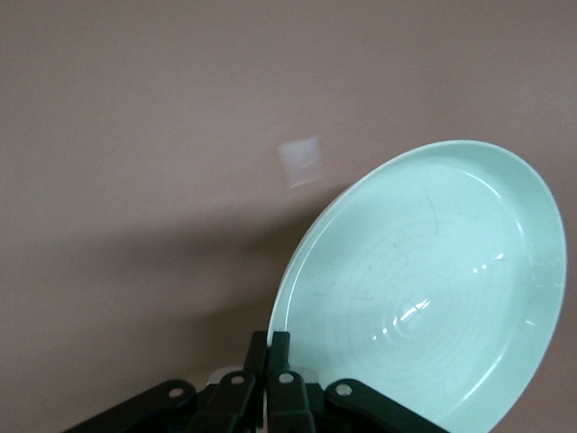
Of the spot at pixel (106, 297) and the spot at pixel (197, 420), the one in front from the camera's view is the spot at pixel (197, 420).
Checking the spot at pixel (435, 292) against the spot at pixel (340, 143), the one with less depth is the spot at pixel (435, 292).
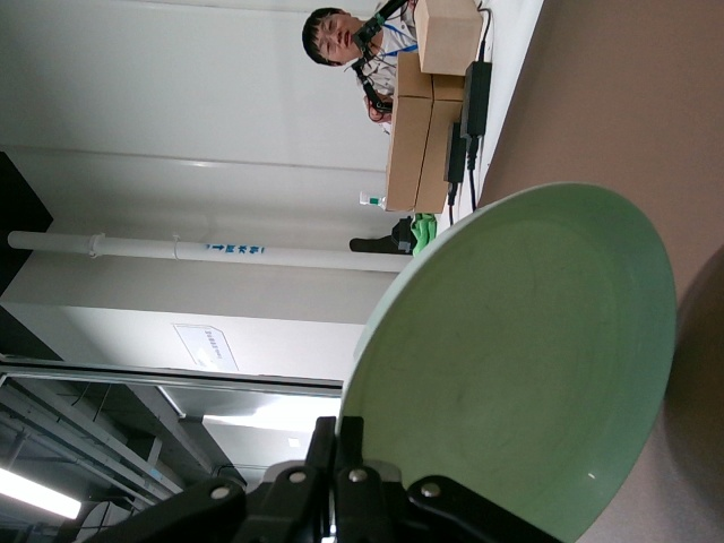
Of the spot at pixel (407, 75) and the spot at pixel (60, 170), the one in front from the camera's view is the spot at pixel (407, 75).
Checking the spot at pixel (293, 517) against the spot at pixel (105, 155), the one with less depth is the spot at pixel (293, 517).
